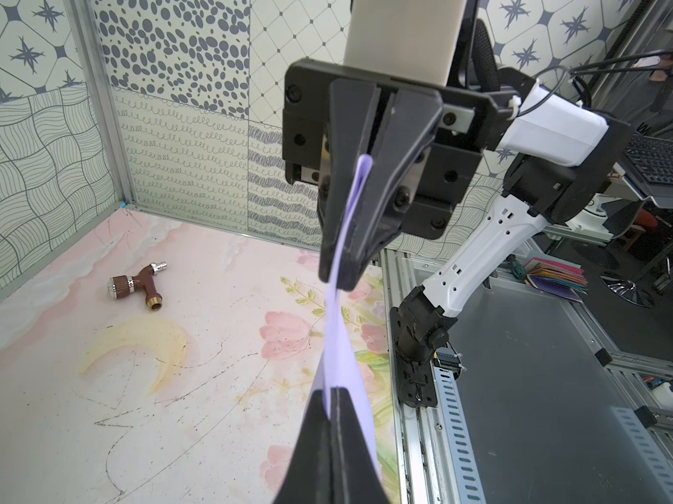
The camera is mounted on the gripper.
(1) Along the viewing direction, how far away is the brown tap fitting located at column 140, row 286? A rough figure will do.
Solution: 0.55 m
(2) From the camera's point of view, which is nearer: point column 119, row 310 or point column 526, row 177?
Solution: point column 526, row 177
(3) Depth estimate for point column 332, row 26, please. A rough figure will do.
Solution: 0.53 m
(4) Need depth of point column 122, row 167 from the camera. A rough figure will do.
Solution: 0.73 m
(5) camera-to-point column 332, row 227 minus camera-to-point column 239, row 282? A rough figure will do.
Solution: -0.54 m
